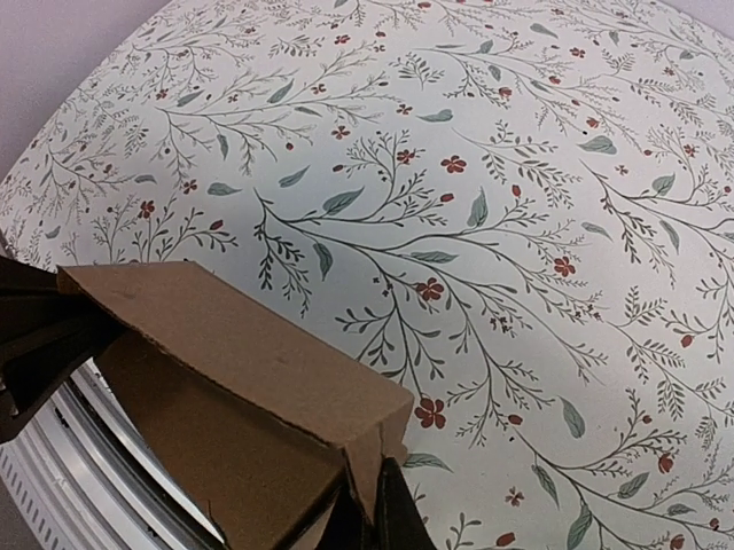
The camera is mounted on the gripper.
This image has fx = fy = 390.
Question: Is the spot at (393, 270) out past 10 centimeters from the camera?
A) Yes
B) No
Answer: A

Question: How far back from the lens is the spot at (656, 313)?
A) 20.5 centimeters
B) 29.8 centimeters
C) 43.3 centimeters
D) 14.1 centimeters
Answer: A

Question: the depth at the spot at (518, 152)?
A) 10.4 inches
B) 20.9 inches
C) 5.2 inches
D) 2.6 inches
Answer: A

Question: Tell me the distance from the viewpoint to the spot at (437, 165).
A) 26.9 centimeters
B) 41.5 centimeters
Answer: A

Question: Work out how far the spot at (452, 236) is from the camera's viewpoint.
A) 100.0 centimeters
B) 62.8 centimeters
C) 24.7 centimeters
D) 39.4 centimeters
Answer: C

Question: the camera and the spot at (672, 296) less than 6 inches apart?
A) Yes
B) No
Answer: B

